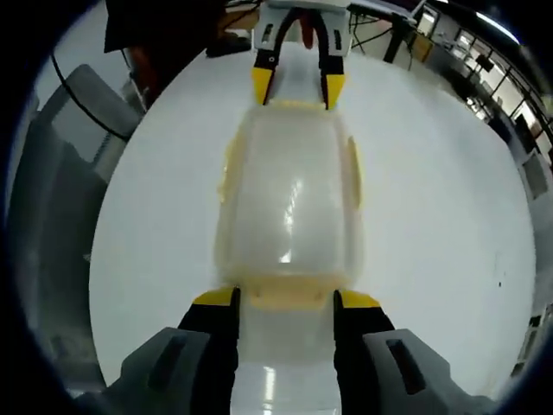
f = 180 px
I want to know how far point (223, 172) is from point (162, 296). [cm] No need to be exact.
Around 12 cm, point to point.
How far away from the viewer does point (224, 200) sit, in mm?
Close to 147 mm.
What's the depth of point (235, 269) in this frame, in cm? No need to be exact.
Close to 13 cm.
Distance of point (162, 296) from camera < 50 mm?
no
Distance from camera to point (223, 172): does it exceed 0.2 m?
no
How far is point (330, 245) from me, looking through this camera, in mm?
Its depth is about 136 mm.
